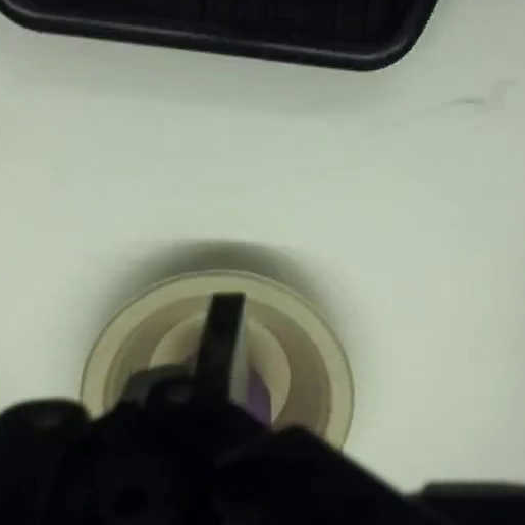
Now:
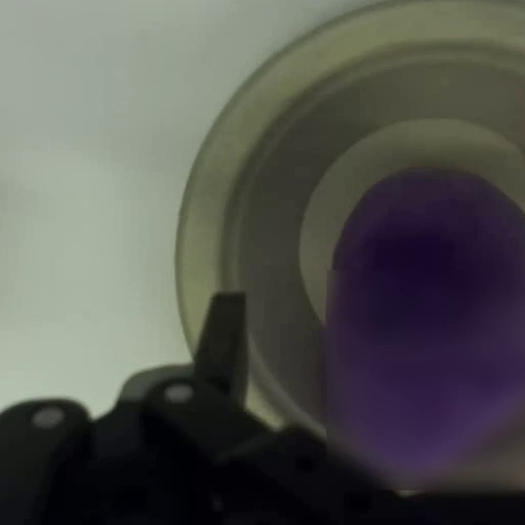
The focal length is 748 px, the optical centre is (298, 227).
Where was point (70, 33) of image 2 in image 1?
[3, 290]
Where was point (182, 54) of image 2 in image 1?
[69, 294]
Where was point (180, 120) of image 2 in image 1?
[73, 329]
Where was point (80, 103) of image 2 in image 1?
[14, 327]
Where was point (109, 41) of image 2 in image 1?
[26, 292]
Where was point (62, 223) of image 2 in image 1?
[12, 392]
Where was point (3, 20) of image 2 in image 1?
out of view
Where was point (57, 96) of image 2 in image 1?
[0, 325]
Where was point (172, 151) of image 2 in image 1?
[71, 346]
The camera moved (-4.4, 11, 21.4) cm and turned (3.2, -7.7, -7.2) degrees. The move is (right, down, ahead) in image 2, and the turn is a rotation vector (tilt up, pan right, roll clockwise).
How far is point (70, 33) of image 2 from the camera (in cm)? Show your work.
Match in image 1: (3, 290)
Lens distortion: small
Without the rotation = (3, 290) rotated by (-3.2, 7.7, 7.2) degrees = (105, 299)
Disparity in y = 299 − 33 = 266 px
Pixels from centre = 299 − 227 = 72 px
Depth = (focal length × move down − pixels from centre × move ahead) / disparity = (748 × 11 − 72 × 21.4) / 266 = (8228 − 1540.8) / 266 = 6687.2 / 266 = 25.1 cm
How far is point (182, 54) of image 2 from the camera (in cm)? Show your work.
Match in image 1: (69, 294)
Lens distortion: small
Without the rotation = (69, 294) rotated by (-3.2, 7.7, 7.2) degrees = (165, 311)
Disparity in y = 311 − 54 = 257 px
Pixels from centre = 311 − 227 = 84 px
Depth = (focal length × move down − pixels from centre × move ahead) / disparity = (748 × 11 − 84 × 21.4) / 257 = (8228 − 1797.6) / 257 = 6430.4 / 257 = 25.0 cm
